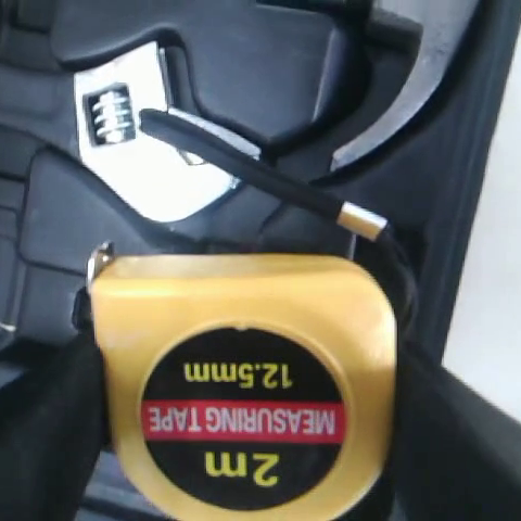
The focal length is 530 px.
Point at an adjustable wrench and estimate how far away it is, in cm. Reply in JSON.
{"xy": [83, 113], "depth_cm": 16.1}
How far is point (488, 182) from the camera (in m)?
0.16
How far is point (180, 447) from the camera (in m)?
0.07
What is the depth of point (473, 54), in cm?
13.9
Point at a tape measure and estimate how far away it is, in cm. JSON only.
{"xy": [252, 363], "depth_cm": 10.1}
